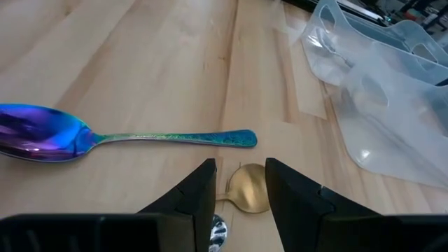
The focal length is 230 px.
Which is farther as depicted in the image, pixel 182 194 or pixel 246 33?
pixel 246 33

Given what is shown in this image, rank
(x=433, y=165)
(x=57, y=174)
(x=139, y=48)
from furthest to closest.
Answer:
(x=433, y=165) → (x=139, y=48) → (x=57, y=174)

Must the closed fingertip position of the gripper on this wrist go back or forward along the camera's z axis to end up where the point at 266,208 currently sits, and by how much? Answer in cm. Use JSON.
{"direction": "forward", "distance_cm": 7.3}

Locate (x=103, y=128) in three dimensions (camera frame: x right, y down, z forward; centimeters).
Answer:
(-9.7, 0.1, 18.4)

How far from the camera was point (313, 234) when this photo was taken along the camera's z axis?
0.212 feet

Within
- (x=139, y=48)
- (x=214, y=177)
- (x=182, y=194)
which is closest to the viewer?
(x=182, y=194)

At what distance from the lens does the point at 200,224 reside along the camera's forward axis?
0.07 metres

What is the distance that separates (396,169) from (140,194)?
0.29m

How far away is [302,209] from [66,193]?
6.03 inches

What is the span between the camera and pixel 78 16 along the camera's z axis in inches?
9.70

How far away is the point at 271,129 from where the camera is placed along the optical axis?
246 mm

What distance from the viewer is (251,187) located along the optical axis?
0.18m

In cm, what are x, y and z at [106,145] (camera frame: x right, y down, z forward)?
(-9.1, 1.5, 17.7)

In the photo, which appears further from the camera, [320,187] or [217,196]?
[217,196]

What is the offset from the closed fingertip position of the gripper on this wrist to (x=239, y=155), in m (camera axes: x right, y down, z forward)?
(0.004, 0.008, 0.103)

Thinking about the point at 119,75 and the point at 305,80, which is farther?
the point at 305,80

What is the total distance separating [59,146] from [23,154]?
0.02 meters

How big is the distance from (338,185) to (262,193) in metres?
0.10

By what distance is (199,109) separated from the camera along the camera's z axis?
22.9 centimetres

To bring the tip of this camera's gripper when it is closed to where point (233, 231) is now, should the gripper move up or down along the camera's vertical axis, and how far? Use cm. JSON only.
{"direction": "down", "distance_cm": 6.1}

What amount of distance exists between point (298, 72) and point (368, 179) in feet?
0.55

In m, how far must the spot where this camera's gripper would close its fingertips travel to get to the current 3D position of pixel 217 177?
0.09

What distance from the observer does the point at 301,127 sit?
0.868 feet

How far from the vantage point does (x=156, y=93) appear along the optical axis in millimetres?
222

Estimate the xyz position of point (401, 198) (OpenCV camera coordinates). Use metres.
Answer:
(0.201, 0.080, 0.252)

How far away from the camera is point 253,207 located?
0.18 m

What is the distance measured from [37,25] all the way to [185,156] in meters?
0.20
